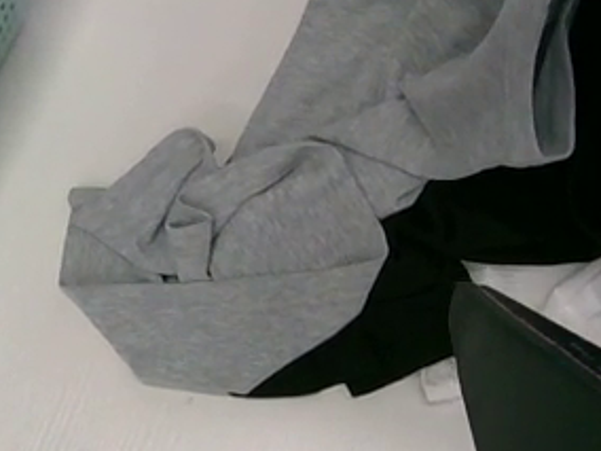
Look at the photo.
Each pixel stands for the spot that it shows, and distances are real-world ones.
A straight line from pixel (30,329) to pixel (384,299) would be 0.221 meters long.
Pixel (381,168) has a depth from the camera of 0.467 meters.
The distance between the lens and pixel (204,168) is 0.488 meters.
